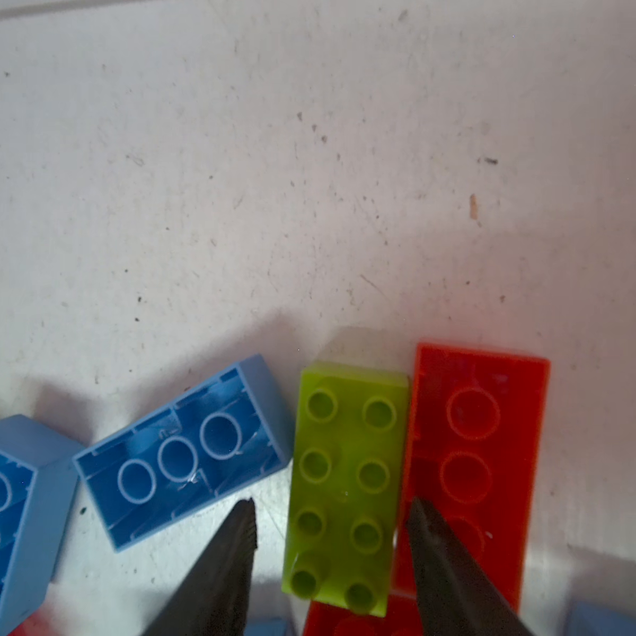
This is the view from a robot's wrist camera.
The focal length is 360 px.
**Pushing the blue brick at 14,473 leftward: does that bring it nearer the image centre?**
no

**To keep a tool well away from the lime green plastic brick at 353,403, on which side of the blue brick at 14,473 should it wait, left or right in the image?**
left

